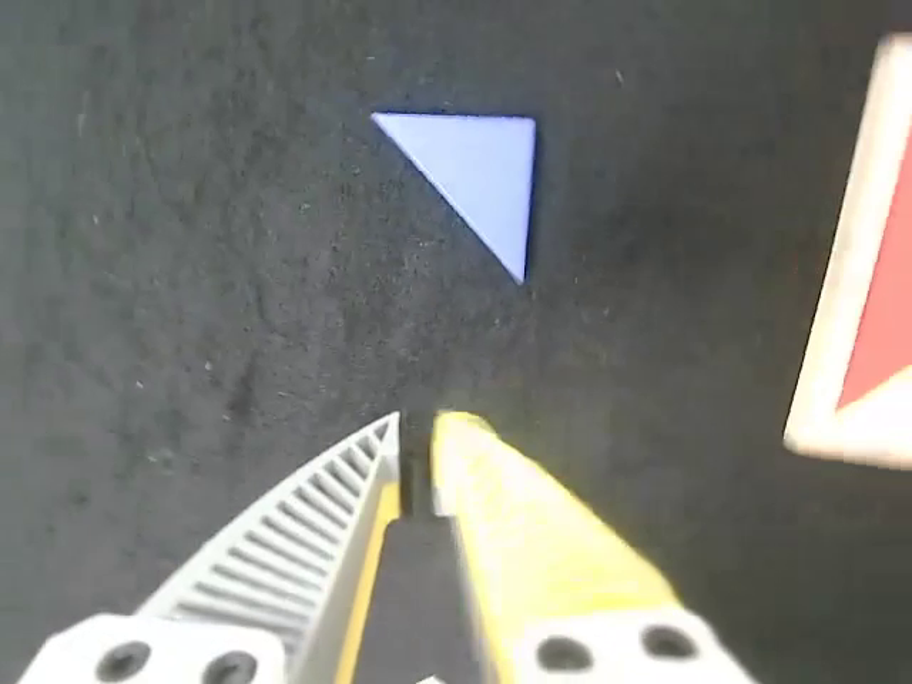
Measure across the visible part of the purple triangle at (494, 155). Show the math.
Real size ≈ 3.6 cm
Edges: (445, 200), (534, 121)
Size in the image = √((534 − 445)² + (200 − 121)²) = 119 px
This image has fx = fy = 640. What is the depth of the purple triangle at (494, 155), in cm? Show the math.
Depth = focal length × real size / size in the image = 640 × 3.6 / 119 = 19.4 cm
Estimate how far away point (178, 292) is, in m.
0.21
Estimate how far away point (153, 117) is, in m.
0.20
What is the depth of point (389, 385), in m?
0.22
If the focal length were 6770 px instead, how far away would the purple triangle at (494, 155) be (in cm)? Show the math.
Depth = focal length × real size / size in the image = 6770 × 3.6 / 119 = 204.8 cm
